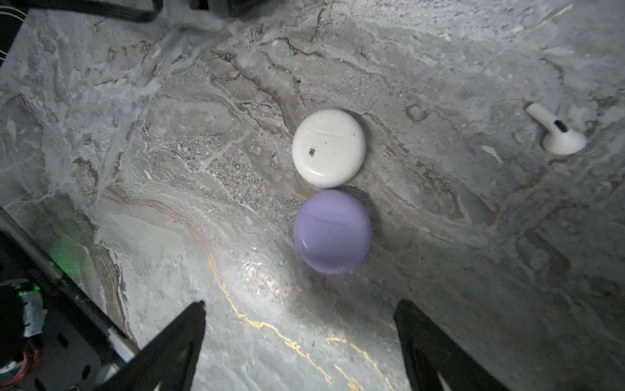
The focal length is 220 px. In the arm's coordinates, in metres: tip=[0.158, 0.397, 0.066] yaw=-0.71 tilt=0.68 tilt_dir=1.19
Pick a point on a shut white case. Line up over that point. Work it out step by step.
Shut white case: at (329, 147)
Where the gripper would land: (320, 282)
Error right in the image ≈ 0.011 m
Error up in the image ≈ 0.082 m
Image right, in the arm's axes = (cos(yaw), sin(yaw)) = (cos(-0.71), sin(-0.71)) = (0.758, -0.652)
Image up, in the arm's axes = (-sin(yaw), cos(yaw)) = (0.652, 0.758)
Move = error right × image right + error up × image up = 0.011 × (0.758, -0.652) + 0.082 × (0.652, 0.758) = (0.062, 0.055) m
New position = tip + move = (0.158, 0.397) + (0.062, 0.055) = (0.220, 0.452) m
Length of the move = √(0.062² + 0.055²) = 0.083 m
Lined up before moving (within 0.02 m)? 0.083 ≥ 0.02, so no
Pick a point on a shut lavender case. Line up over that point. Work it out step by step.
Shut lavender case: at (332, 231)
Where the gripper would land: (320, 282)
Error right in the image ≈ 0.012 m
Error up in the image ≈ 0.032 m
Image right, in the arm's axes = (cos(yaw), sin(yaw)) = (cos(-0.71), sin(-0.71)) = (0.758, -0.652)
Image up, in the arm's axes = (-sin(yaw), cos(yaw)) = (0.652, 0.758)
Move = error right × image right + error up × image up = 0.012 × (0.758, -0.652) + 0.032 × (0.652, 0.758) = (0.030, 0.016) m
New position = tip + move = (0.158, 0.397) + (0.030, 0.016) = (0.188, 0.413) m
Length of the move = √(0.030² + 0.016²) = 0.034 m
Lined up before moving (within 0.02 m)? 0.034 ≥ 0.02, so no
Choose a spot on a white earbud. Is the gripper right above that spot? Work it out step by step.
White earbud: at (556, 130)
Where the gripper would land: (320, 282)
Error right in the image ≈ 0.134 m
Error up in the image ≈ 0.082 m
Image right, in the arm's axes = (cos(yaw), sin(yaw)) = (cos(-0.71), sin(-0.71)) = (0.758, -0.652)
Image up, in the arm's axes = (-sin(yaw), cos(yaw)) = (0.652, 0.758)
Move = error right × image right + error up × image up = 0.134 × (0.758, -0.652) + 0.082 × (0.652, 0.758) = (0.155, -0.025) m
New position = tip + move = (0.158, 0.397) + (0.155, -0.025) = (0.313, 0.372) m
Length of the move = √(0.155² + (-0.025)²) = 0.157 m
Lined up (within 0.02 m)? 0.157 ≥ 0.02, so no
